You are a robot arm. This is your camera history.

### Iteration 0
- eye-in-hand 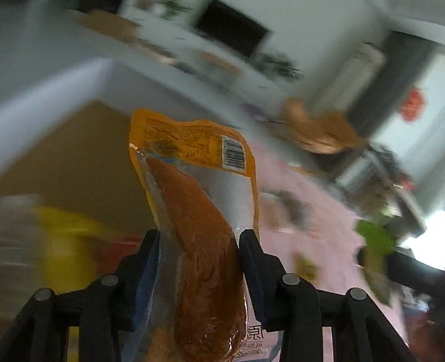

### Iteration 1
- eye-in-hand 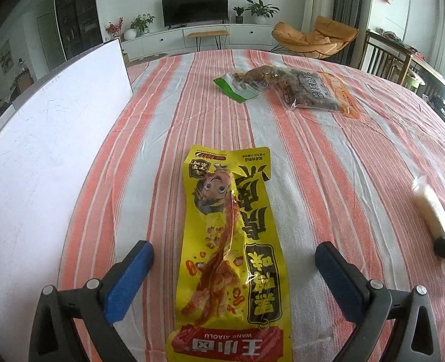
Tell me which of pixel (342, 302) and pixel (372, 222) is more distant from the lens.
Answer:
pixel (372, 222)
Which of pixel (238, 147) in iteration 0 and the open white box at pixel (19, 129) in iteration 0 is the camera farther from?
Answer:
the open white box at pixel (19, 129) in iteration 0
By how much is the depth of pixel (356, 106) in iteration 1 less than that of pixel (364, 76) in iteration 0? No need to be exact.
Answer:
237 cm
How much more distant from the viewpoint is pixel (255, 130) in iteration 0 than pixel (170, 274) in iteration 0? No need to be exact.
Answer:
231 cm
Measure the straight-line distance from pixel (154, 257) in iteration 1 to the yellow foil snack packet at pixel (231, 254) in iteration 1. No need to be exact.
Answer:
6 cm
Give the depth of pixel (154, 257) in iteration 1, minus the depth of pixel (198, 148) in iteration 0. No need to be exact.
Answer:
-4 cm
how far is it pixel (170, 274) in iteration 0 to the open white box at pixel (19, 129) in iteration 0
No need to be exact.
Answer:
32 cm
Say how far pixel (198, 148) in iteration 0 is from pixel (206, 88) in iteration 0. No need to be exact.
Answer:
259 cm
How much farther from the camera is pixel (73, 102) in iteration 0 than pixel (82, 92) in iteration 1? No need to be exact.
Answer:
20 cm
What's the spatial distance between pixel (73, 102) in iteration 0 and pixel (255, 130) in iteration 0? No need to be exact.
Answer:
219 cm
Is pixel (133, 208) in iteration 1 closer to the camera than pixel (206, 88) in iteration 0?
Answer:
yes
